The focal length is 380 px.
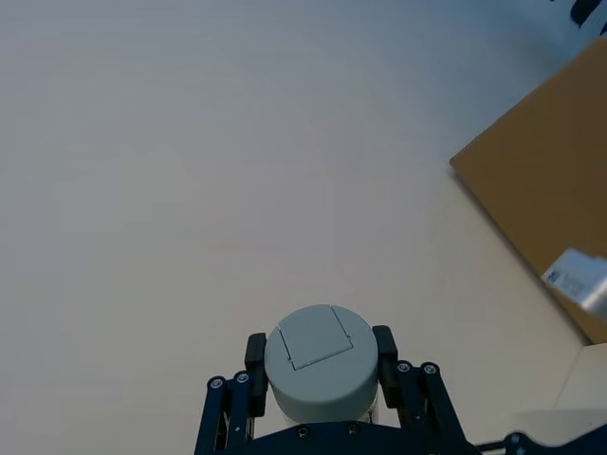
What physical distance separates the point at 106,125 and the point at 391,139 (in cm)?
56.7

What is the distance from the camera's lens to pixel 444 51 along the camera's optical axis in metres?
1.112

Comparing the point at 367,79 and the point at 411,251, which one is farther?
the point at 367,79

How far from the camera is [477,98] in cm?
107.2

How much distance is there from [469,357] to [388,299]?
0.608ft

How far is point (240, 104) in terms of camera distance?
703 mm

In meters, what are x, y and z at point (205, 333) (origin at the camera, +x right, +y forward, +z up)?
(-0.137, 0.512, -0.153)

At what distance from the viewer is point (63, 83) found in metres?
0.577

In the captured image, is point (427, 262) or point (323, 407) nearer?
point (323, 407)

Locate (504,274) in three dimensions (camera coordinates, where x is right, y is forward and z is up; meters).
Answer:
(0.428, 0.799, -0.112)

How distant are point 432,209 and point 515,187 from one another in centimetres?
18.3

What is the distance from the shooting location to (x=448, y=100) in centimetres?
100.1

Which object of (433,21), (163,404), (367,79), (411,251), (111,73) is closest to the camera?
(163,404)

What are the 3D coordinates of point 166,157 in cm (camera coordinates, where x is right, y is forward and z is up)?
(-22.3, 59.9, 10.3)

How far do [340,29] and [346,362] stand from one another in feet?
3.115

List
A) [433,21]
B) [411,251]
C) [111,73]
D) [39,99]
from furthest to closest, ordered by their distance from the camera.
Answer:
[433,21]
[411,251]
[111,73]
[39,99]

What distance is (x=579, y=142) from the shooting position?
2.239 ft

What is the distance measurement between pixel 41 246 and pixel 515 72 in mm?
1413

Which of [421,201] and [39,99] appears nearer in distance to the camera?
[39,99]

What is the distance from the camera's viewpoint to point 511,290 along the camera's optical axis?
78.6 cm

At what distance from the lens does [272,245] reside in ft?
1.999

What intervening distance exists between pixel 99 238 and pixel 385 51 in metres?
0.831

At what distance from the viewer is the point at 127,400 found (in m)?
0.444
